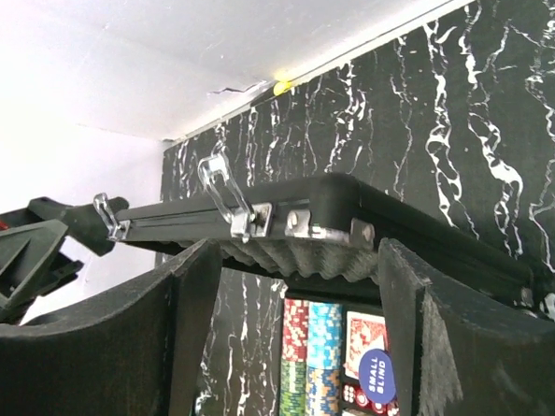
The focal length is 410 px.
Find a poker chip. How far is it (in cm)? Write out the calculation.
Location: (321, 378)
Endpoints: (307, 392), (339, 393)
Size in pixels = √((339 − 307)² + (393 − 392)²) = 32 px
Real size ≈ 3.3 cm
Distance from the camera = focal length × real size ÷ size in pixels = 410 × 3.3 ÷ 32 = 42.3 cm
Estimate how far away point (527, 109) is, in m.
0.338
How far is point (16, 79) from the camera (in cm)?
65.4
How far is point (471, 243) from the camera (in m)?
0.231
